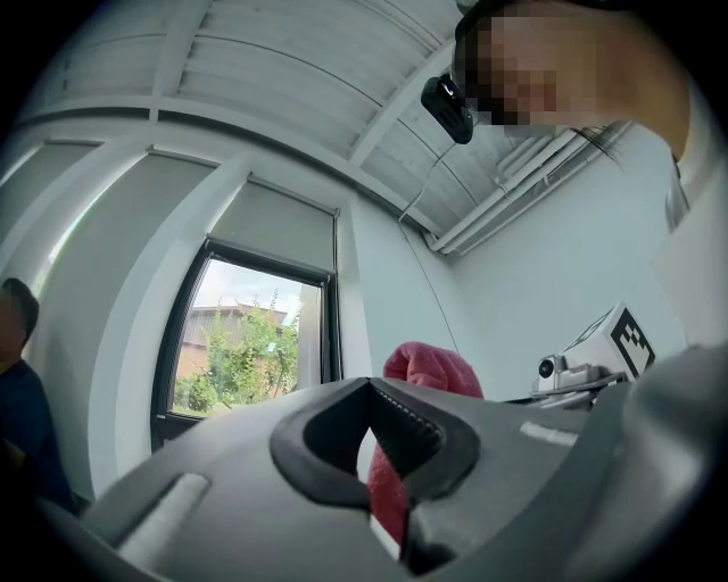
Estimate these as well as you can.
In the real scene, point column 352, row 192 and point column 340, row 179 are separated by 0.5 ft, point to point.
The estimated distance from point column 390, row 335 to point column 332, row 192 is 3.8 ft.
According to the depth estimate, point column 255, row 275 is 2.9 ft from the camera.
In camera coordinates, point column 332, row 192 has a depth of 4.1 ft.
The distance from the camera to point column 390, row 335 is 2.5 ft.
